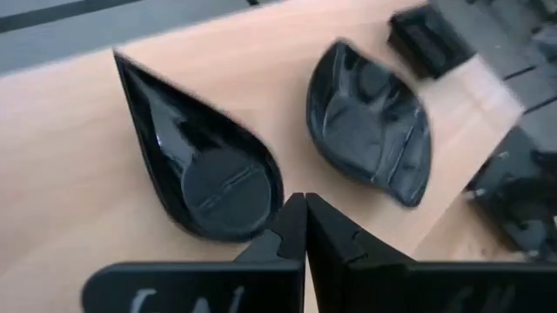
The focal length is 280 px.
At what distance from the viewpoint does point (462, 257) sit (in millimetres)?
369

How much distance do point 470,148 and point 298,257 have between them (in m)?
0.22

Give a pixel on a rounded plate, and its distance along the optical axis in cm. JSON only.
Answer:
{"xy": [370, 122], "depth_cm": 16.8}

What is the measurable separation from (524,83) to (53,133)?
2990 millimetres

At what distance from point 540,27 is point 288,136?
3803 mm

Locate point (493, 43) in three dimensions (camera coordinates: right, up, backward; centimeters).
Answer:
(174.7, 95.7, -229.1)

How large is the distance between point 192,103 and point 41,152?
0.07 metres

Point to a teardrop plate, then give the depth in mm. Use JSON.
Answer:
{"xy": [196, 165], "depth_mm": 127}

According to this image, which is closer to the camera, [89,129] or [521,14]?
[89,129]

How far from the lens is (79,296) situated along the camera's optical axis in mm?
107

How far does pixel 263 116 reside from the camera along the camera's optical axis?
0.547ft

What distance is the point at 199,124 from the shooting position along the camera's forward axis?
5.18 inches

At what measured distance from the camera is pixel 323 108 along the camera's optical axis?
157 millimetres

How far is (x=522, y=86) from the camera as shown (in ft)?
7.20

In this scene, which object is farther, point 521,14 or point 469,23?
point 521,14

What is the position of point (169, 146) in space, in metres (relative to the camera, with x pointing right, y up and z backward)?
(-0.049, 0.006, -0.123)

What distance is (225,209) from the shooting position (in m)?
0.13

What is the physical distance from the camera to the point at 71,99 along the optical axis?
13.3cm

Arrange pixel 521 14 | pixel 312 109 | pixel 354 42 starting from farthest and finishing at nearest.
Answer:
pixel 521 14 → pixel 354 42 → pixel 312 109
